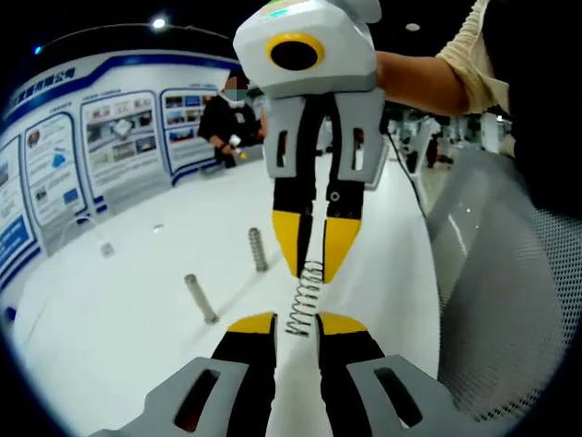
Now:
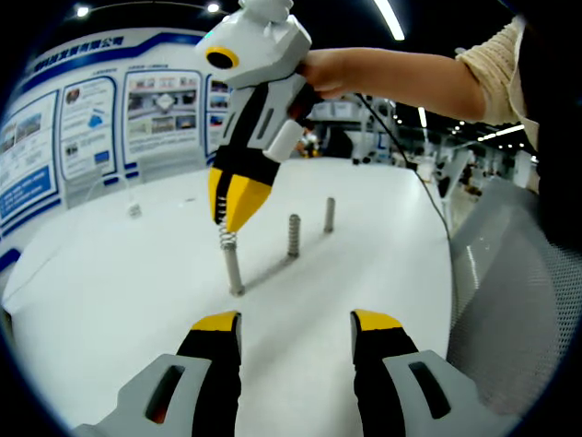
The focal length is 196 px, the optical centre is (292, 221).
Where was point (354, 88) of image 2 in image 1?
moved
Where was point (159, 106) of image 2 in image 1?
[117, 133]
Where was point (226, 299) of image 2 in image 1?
[204, 328]
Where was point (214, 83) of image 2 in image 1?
[167, 99]
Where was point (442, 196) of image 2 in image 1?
[412, 172]
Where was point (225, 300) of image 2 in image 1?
[203, 329]
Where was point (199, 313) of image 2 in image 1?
[181, 347]
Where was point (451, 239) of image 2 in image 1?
[427, 216]
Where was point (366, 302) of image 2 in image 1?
[344, 306]
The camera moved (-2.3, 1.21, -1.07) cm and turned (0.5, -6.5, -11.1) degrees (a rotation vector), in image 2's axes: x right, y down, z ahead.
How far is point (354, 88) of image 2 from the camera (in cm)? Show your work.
In image 1: it moved, so can't triangulate
Depth: about 16.6 cm
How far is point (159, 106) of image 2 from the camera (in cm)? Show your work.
In image 1: (117, 133)
Lens distortion: too large to triangulate
Depth: about 143.3 cm
